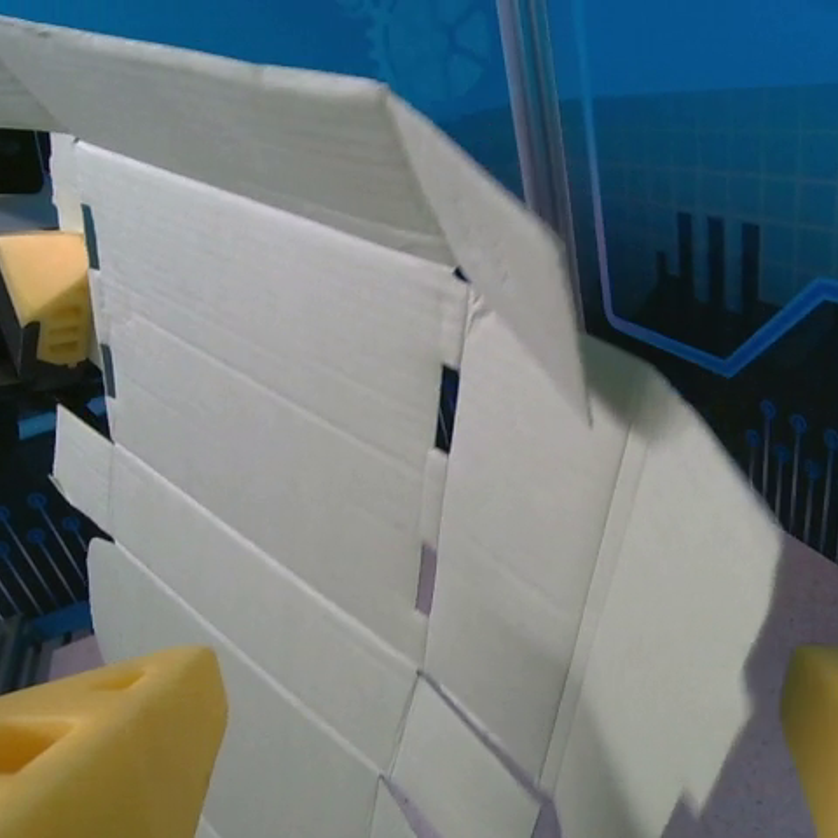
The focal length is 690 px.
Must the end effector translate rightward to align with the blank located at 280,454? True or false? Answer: False.
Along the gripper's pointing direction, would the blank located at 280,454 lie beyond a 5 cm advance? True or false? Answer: True.
